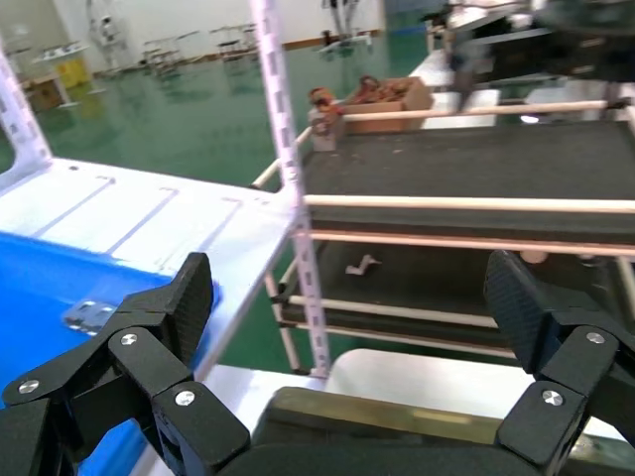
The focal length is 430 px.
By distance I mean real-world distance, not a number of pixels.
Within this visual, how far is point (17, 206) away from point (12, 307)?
297 mm

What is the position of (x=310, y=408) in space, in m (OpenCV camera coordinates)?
(-0.011, 0.260, 0.655)

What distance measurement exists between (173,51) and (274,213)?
653.0 cm

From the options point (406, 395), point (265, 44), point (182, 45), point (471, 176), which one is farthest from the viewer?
point (182, 45)

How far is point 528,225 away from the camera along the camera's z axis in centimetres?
102.9

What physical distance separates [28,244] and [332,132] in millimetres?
1306

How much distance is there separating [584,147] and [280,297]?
107.2 centimetres

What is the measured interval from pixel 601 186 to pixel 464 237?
0.373 metres

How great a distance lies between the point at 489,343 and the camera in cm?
127.1

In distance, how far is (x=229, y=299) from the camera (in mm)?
484

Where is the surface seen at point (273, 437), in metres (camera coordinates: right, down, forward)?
(-0.065, 0.295, 0.631)

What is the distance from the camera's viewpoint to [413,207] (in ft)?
3.781

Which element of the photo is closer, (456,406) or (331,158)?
(456,406)

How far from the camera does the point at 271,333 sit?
195.7 cm

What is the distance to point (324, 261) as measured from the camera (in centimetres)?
163.3

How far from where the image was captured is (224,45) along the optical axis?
20.237 ft

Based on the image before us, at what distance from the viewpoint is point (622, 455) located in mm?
534

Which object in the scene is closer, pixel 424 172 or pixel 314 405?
pixel 314 405

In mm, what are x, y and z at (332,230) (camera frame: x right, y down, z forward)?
(44, -20, 1215)

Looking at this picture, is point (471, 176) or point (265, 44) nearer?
point (265, 44)

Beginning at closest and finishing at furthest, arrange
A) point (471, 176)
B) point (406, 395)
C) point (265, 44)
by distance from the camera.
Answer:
point (265, 44), point (406, 395), point (471, 176)

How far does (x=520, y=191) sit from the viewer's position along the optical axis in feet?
3.786

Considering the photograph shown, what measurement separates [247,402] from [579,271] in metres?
1.263
